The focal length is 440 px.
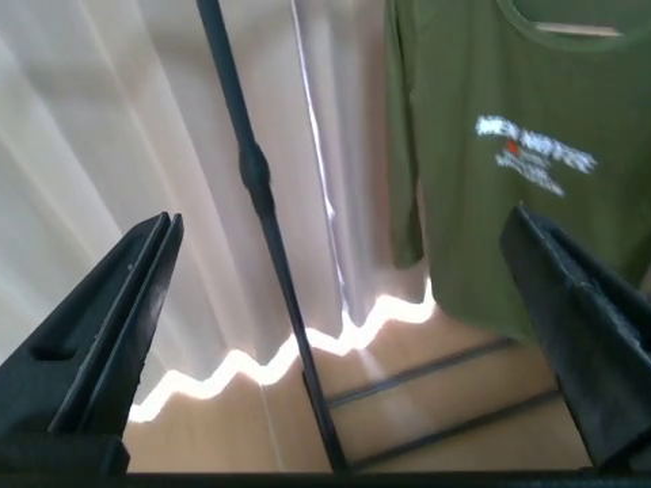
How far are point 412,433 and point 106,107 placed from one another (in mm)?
917

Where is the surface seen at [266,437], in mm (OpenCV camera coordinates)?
(-143, 464, 1050)

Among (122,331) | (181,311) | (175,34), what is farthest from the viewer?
(181,311)

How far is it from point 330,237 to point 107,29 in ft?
1.687

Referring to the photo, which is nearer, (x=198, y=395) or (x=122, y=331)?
(x=122, y=331)

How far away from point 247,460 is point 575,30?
101.8cm

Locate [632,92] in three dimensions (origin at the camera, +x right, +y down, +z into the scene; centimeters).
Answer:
(26.7, -13.2, 39.0)

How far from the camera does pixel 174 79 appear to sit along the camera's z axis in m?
0.598

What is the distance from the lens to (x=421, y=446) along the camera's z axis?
3.326ft

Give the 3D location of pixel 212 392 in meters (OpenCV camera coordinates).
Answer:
(-0.293, 0.381, 1.120)

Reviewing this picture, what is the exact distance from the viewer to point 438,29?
18.77 inches

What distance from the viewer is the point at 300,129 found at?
2.306 ft

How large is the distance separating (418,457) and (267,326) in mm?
451

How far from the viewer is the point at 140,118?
61.5 cm

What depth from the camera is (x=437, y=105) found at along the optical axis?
541 mm

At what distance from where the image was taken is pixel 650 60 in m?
0.370

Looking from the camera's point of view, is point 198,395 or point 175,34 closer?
point 175,34

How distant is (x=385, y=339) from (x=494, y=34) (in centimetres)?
88.5

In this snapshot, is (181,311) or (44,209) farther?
(181,311)

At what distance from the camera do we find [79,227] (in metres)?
0.701

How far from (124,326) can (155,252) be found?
33 mm

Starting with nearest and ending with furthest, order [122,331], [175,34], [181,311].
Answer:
[122,331], [175,34], [181,311]

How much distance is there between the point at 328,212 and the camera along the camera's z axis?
83.1cm
